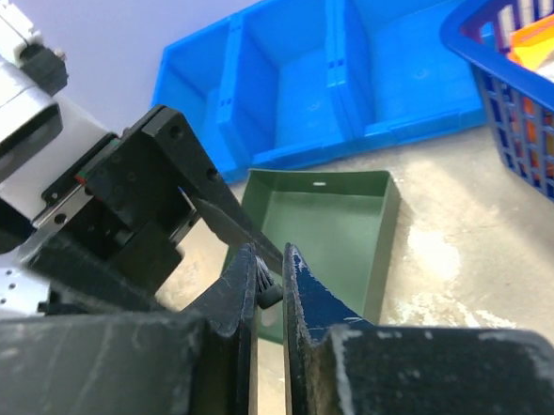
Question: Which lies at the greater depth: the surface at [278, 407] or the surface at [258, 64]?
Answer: surface at [258, 64]

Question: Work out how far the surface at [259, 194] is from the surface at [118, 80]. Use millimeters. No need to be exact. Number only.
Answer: 329

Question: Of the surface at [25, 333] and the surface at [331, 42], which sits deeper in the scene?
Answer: surface at [331, 42]

